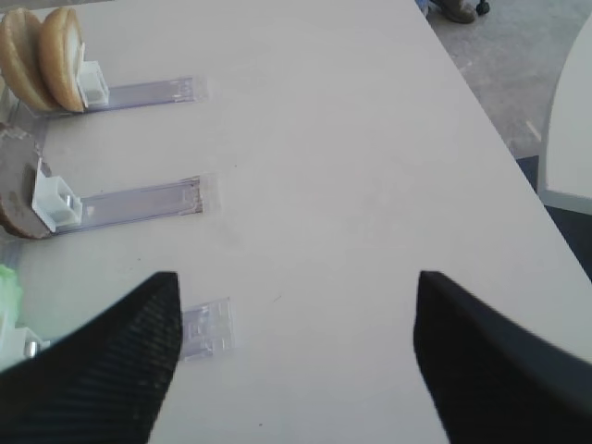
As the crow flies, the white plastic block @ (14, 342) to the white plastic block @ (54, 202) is 11.5 centimeters.
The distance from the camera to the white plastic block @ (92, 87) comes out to 45.3 centimeters.
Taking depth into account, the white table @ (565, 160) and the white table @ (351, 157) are 25.2 centimeters apart.
